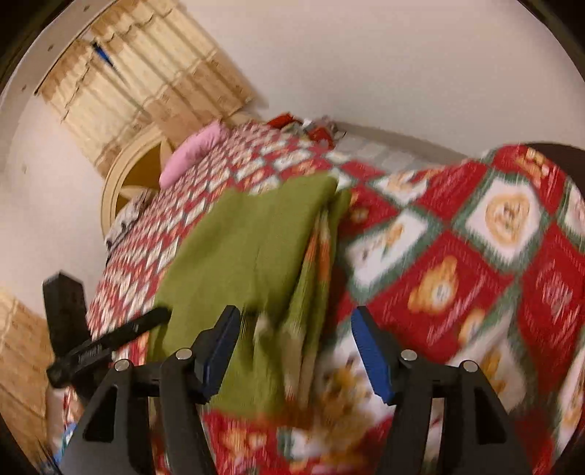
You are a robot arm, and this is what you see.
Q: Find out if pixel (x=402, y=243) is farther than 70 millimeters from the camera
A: Yes
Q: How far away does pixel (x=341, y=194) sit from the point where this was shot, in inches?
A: 8.5 inches.
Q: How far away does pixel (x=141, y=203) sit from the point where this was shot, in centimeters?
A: Its depth is about 148.7 centimeters.
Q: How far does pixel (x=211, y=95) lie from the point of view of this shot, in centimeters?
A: Estimated at 137.7 centimeters.
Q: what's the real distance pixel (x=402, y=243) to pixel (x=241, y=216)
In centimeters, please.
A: Looks like 18.8 centimeters.
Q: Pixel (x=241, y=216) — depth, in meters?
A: 0.272 meters.
